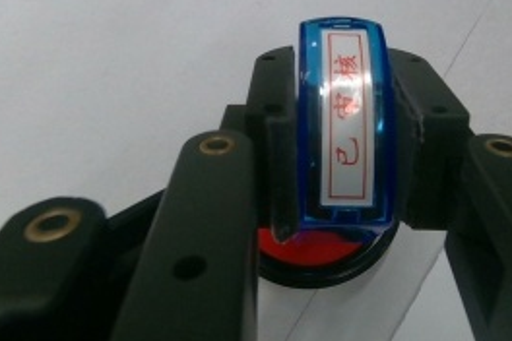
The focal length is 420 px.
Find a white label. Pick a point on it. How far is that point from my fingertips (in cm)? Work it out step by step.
Where the fingertips would meet: pixel (326, 105), depth ≈ 10.8 cm
White label: pixel (346, 186), depth ≈ 9.7 cm
Forward = object depth - fingertip depth = 9.7 - 10.8 = -1.1 cm
Right of the fingertips ≈ 0.4 cm
Down from the fingertips ≈ 1.9 cm
Straight-line distance = √(forward² + right² + down²) = √((-1.1)² + 0.4² + 1.9²) = 2.2 cm
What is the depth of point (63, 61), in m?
0.17
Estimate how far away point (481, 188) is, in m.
0.07
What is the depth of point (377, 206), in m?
0.10
